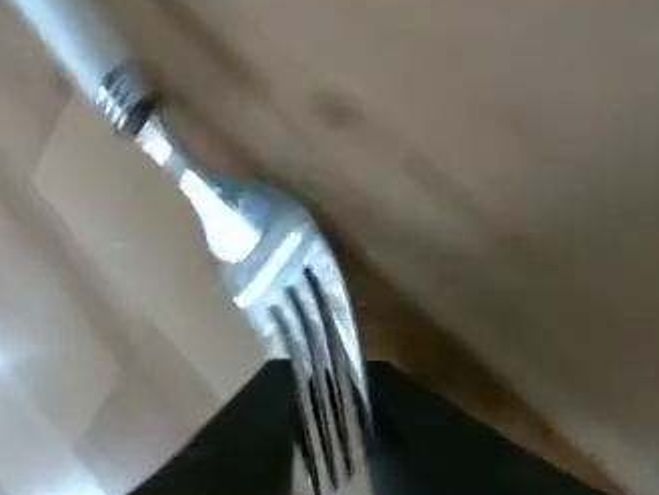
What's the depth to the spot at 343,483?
0.116 m or so.
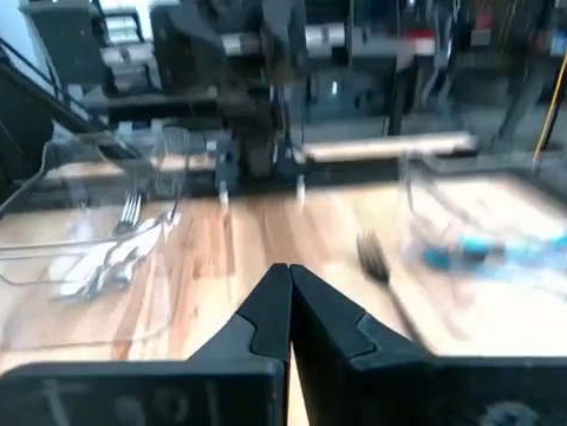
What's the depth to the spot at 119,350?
0.298 m or so.
